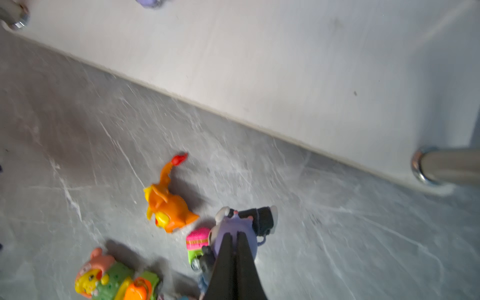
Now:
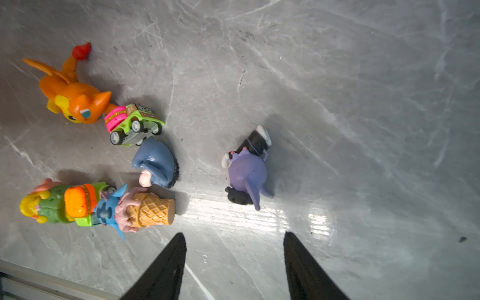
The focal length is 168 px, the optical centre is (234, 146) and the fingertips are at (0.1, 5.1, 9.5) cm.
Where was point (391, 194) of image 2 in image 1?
out of view
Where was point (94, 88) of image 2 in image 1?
[183, 202]
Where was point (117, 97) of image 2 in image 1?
[196, 209]
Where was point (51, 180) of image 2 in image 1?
[101, 249]
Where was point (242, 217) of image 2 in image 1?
out of view
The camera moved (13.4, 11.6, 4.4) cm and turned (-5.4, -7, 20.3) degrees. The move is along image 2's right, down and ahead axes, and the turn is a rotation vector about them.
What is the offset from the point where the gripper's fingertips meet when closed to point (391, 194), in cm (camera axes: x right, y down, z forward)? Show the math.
In image 1: out of view, so can't triangulate
Estimated depth ≈ 13.4 cm
Right of the camera ≈ 12.5 cm
Down from the camera ≈ 3.6 cm
From the fingertips = (right, down, depth) − fingertips = (12.5, 3.6, 13.4) − (0.1, 5.1, 9.5) = (12.4, -1.5, 3.9) cm
Is that point where the fingertips would close? no
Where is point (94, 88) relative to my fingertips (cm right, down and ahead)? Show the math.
In image 1: (183, 202)
Lens distortion: small
Corrected for the turn = (183, 202) rotated by (5.4, 7, -20.3) degrees = (224, 194)
Disparity in x = 224 − 94 = 130 px
Pixels from centre = 224 − 234 = -10 px
Depth = (focal length × move right − pixels from centre × move ahead) / disparity = (168 × 13.4 − (-10) × 4.4) / 130 = (2251.2 − (-44)) / 130 = 2295.2 / 130 = 17.7 cm
Right of the camera ≈ -14.9 cm
Down from the camera ≈ -5.7 cm
From the fingertips = (right, down, depth) − fingertips = (-14.9, -5.7, 17.7) − (0.1, 5.1, 9.5) = (-15.0, -10.8, 8.2) cm
Is that point where the fingertips would close? no
